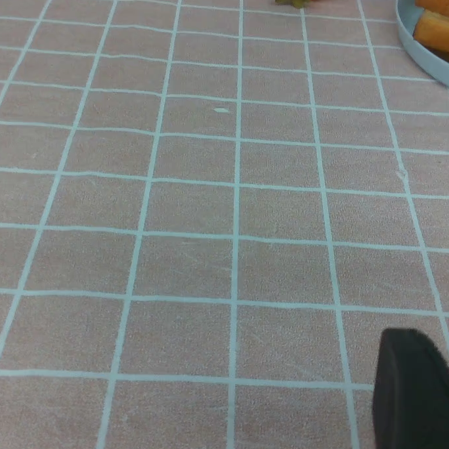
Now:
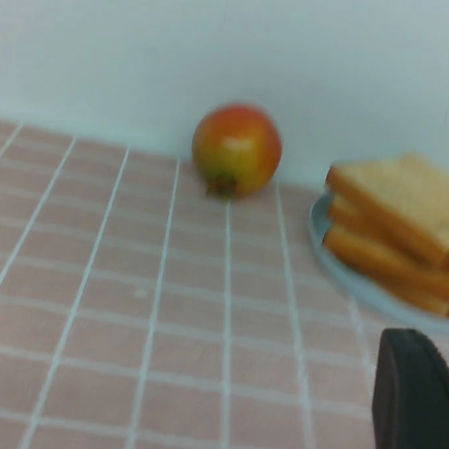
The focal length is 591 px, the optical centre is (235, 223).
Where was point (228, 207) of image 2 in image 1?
[302, 11]
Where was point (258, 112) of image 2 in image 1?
out of view
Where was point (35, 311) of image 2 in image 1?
[119, 137]
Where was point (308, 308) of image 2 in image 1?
[402, 106]
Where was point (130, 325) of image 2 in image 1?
[216, 141]
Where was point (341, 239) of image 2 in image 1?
[434, 26]
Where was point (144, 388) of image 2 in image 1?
[239, 198]
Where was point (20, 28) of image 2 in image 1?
out of view
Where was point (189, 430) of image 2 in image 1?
[289, 233]
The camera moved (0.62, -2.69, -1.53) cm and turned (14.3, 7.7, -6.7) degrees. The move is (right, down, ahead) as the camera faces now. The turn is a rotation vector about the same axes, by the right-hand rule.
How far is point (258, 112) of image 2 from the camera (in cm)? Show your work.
Match in image 1: out of view, so can't triangulate
Depth by eye ≈ 49.9 cm
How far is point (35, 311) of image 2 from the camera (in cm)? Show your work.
Match in image 1: (119, 137)
Lens distortion: small
Without the rotation = (119, 137) rotated by (-14.3, -7.7, 6.7) degrees = (37, 267)
Parallax in y = 267 - 311 = -44 px
Pixels from centre = 267 - 223 = 44 px
Depth = (focal length * move down - pixels from centre * move ahead) / parallax = (591 * (-2.69) - 44 * (-1.53)) / (-44) = (-1589.79 - (-67.32)) / (-44) = -1522.47 / (-44) = 34.6 cm
